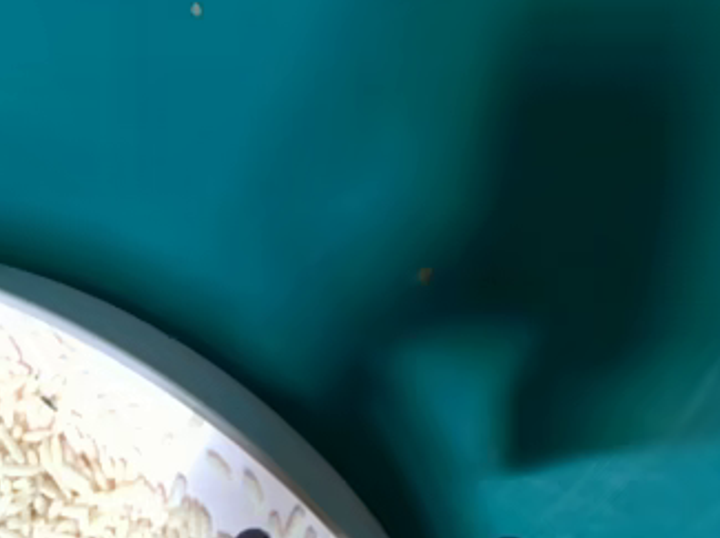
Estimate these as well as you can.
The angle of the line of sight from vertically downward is 24 degrees.
